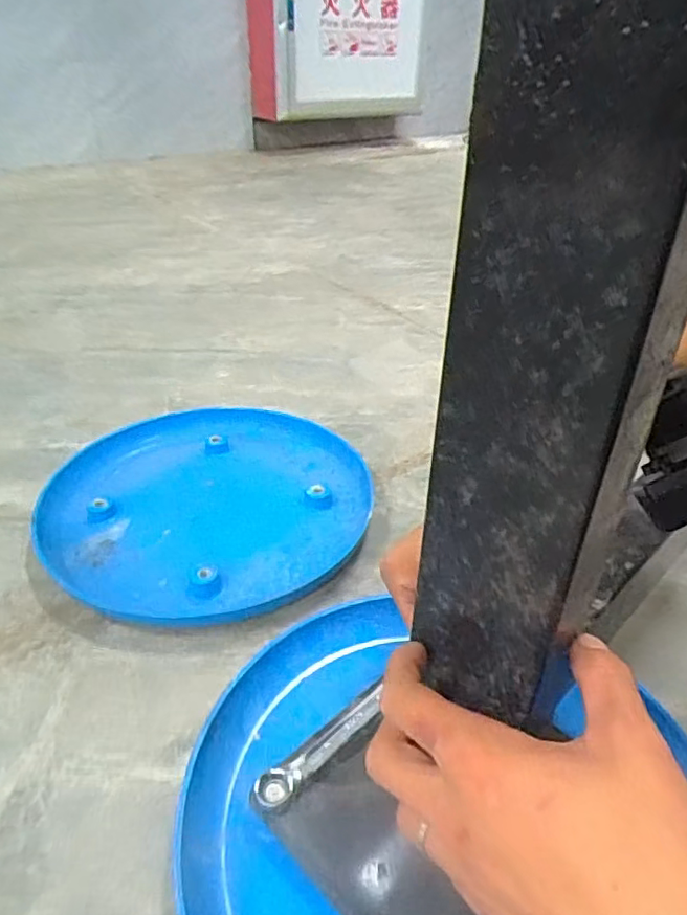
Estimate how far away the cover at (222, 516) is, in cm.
57.4
